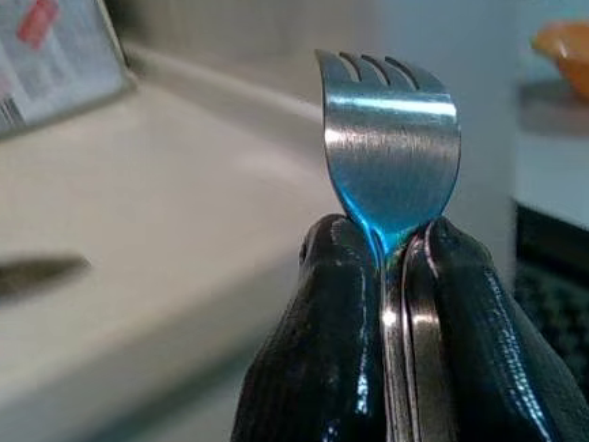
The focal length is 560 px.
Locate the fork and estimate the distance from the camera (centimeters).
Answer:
(389, 163), 11.0 centimeters

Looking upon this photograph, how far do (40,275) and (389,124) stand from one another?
0.722 ft

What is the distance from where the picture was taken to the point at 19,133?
19.00 inches

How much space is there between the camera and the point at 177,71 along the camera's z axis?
484 millimetres

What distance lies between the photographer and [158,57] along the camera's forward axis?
517 mm

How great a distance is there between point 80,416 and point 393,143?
169 millimetres

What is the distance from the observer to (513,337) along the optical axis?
0.203 feet

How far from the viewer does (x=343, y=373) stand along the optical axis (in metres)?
0.061

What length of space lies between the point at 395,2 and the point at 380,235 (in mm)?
172

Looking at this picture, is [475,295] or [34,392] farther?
[34,392]

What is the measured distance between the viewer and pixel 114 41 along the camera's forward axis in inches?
20.02

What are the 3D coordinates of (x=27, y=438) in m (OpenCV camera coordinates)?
(-0.093, 0.076, 0.207)

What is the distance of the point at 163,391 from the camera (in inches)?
9.32

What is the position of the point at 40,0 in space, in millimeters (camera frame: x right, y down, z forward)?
(-205, -179, 462)

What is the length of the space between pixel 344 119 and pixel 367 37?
166 mm

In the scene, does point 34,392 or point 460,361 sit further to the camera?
point 34,392

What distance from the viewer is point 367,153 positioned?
4.34 inches

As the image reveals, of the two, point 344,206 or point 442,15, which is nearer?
point 344,206
